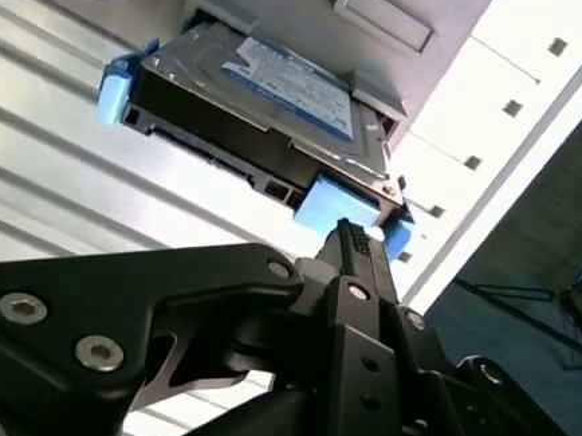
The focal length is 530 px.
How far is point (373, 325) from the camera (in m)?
0.12
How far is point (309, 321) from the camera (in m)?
0.12
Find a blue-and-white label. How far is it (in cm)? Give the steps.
Pixel: (276, 74)
Endpoints: (237, 53), (351, 116)
Span in pixels = sqrt((351 - 237)^2 + (116 - 53)^2) = 130 px
Physical span ≈ 5.7 cm
Distance from the camera = focal length * physical span / span in pixels = 530 * 5.7 / 130 = 23.2 cm
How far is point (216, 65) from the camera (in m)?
0.20
